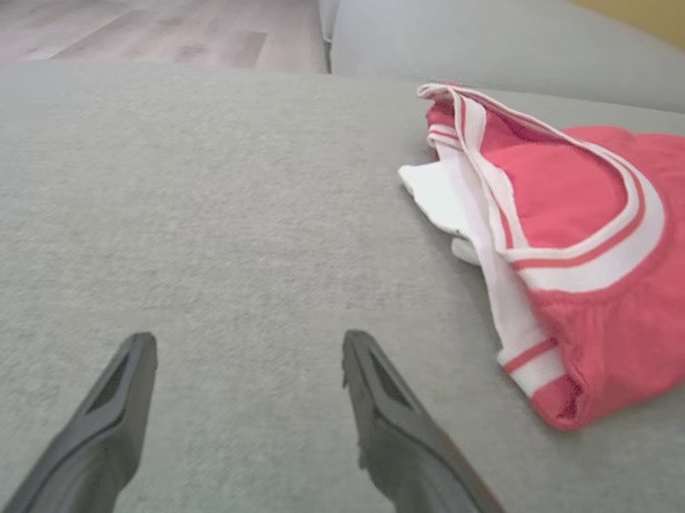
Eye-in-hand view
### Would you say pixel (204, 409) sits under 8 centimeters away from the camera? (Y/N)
N.

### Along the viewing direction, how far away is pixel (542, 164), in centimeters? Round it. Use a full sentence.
The z-distance from the camera to pixel (542, 164) is 26 centimeters.

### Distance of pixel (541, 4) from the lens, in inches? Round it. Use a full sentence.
In this image, the depth of pixel (541, 4) is roughly 42 inches.

